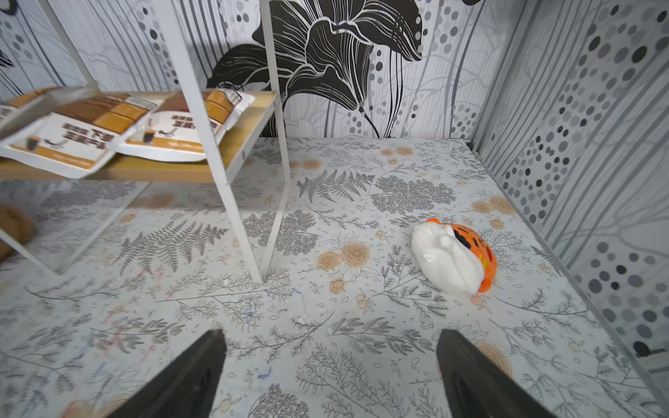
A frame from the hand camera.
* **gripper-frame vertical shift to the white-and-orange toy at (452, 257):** down: 0.07m
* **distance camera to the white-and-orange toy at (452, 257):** 0.25m
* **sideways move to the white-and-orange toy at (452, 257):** right: 0.13m
